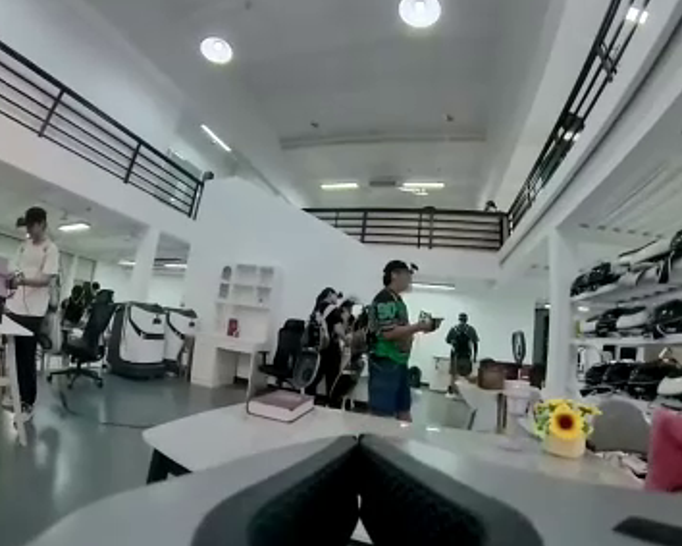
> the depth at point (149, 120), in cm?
It's 433.4cm away.
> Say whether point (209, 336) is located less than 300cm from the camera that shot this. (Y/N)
N
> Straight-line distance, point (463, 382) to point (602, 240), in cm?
About 259.4cm apart.
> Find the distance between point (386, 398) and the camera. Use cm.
I'd estimate 203.0cm.
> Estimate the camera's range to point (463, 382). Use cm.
224.8cm, roughly.
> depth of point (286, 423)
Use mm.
That's 804mm.
